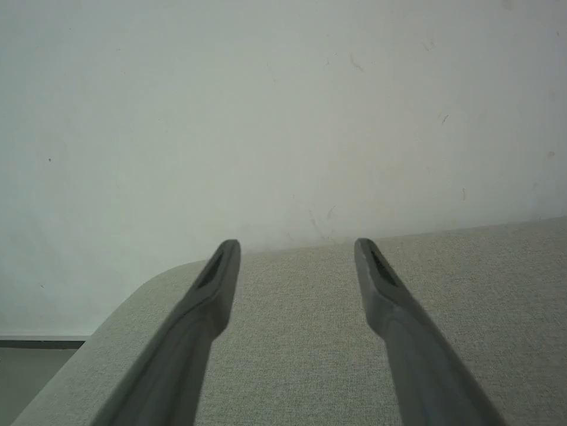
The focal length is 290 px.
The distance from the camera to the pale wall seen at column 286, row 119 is 45 cm.
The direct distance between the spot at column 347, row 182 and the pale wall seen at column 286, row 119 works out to 15 cm.
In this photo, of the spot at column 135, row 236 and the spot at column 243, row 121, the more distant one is the spot at column 135, row 236.
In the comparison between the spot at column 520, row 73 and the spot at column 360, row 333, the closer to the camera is the spot at column 360, row 333.
